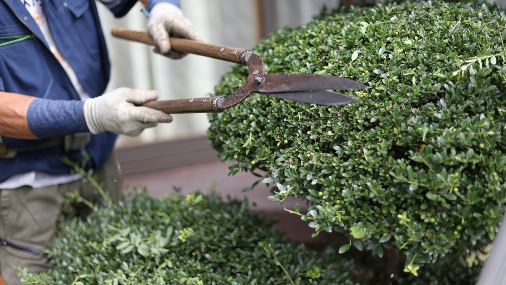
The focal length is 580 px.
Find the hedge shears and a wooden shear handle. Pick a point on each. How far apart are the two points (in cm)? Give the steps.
Hedge shears: pixel (253, 80), depth ≈ 113.2 cm
Wooden shear handle: pixel (184, 45), depth ≈ 135.0 cm
Offset in the image plane ≈ 19.3 cm
Depth offset = 135.0 - 113.2 = 21.8 cm
Straight-line distance = sqrt(offset in the image plane^2 + depth offset^2) = sqrt(19.3^2 + 21.8^2) = 29.1 cm
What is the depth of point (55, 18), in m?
1.368
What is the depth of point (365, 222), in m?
1.044
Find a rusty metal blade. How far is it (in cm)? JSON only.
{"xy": [305, 82], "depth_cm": 107.0}
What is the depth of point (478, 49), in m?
1.082
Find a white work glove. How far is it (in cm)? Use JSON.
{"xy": [123, 111], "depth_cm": 124.6}
